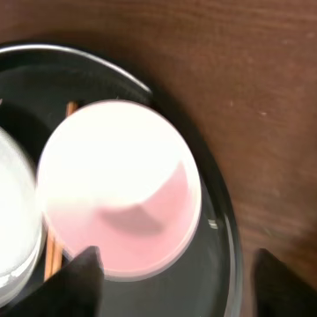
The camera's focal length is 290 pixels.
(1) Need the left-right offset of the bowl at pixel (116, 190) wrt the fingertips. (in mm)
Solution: 48 mm left, roughly.
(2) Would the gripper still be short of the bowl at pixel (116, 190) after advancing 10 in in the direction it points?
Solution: No
